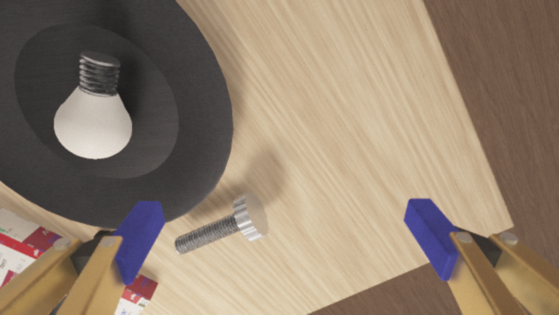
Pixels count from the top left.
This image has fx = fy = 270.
Is the bolt seen at (245, 218) in front of the bulb seen at (94, 110), as seen from the camera? Return a boolean. -> False
Quick one: depth of the plate seen at (151, 89) in millimeters? -> 241 millimeters.
Which has the larger distance to the camera, the spot at pixel (304, 201) or the spot at pixel (551, 233)? -> The spot at pixel (551, 233).
If I'm looking through this camera, how far away is the spot at pixel (70, 8) in millimeters? -> 211 millimeters.
Give me the depth of the spot at pixel (454, 48). (Unit: millimeters) -> 1078 millimeters.
